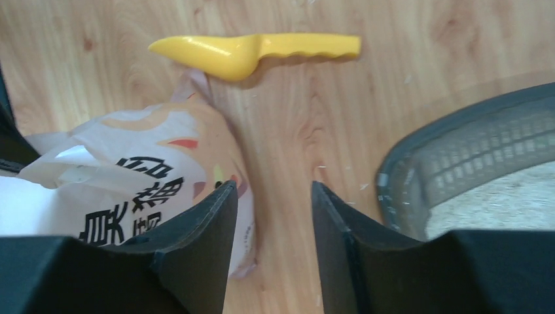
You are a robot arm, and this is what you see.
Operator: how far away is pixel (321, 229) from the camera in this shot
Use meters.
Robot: 0.117m
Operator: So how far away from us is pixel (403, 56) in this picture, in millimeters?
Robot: 334mm
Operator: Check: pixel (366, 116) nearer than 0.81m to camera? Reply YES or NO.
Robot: YES
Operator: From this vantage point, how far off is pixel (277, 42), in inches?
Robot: 12.0in
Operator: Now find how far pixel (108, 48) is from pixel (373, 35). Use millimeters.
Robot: 324mm
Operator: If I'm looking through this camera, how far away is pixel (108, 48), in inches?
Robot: 13.6in
